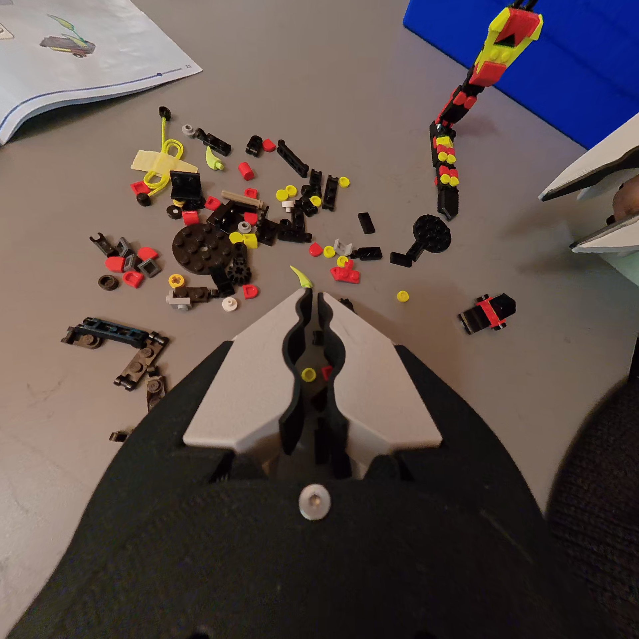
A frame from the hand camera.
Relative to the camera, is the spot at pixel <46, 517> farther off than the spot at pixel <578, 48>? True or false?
False.

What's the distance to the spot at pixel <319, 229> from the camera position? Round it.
18cm or so.

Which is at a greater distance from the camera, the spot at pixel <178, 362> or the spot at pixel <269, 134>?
The spot at pixel <269, 134>, it's more distant.

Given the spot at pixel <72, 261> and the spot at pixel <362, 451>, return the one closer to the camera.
That's the spot at pixel <362, 451>.

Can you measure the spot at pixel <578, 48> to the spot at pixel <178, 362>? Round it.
About 43cm.

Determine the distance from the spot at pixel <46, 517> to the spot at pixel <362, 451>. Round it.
Estimated: 13cm.

